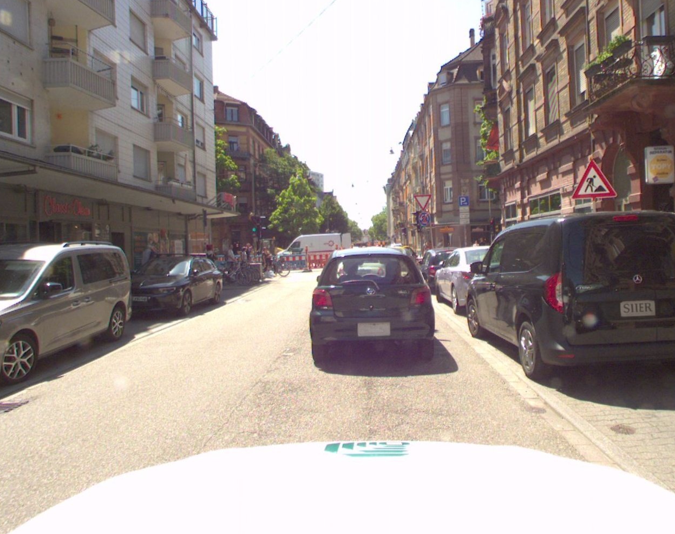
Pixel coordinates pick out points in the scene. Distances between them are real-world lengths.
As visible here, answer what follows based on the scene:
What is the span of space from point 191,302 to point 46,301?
20.3ft

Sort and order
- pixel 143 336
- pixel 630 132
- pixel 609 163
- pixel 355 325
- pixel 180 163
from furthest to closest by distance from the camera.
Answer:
pixel 180 163
pixel 609 163
pixel 630 132
pixel 143 336
pixel 355 325

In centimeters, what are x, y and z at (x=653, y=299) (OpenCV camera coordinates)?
(339, 34, 549)

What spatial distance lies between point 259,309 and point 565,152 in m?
10.9

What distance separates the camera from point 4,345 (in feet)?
22.4

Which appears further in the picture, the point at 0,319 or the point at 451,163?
the point at 451,163

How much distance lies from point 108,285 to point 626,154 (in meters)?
11.9

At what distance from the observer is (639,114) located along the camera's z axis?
1082cm

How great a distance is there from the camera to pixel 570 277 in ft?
18.2

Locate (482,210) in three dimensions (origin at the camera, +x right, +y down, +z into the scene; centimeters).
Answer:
(1318, -510, 4682)

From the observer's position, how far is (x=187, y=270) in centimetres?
1604

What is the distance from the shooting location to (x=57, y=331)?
7963 millimetres

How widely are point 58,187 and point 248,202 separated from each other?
45077 millimetres

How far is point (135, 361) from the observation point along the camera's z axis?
26.3 feet

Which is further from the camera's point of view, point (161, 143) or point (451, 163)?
point (451, 163)

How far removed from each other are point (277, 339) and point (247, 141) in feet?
182

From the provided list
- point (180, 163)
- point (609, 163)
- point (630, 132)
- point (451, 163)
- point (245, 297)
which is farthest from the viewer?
point (451, 163)

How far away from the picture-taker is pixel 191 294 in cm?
1389

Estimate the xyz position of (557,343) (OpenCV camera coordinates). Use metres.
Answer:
(2.32, 0.79, 5.47)

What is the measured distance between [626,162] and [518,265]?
27.3 ft

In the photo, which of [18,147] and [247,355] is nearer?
[247,355]

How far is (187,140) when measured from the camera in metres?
25.1

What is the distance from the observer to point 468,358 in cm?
690
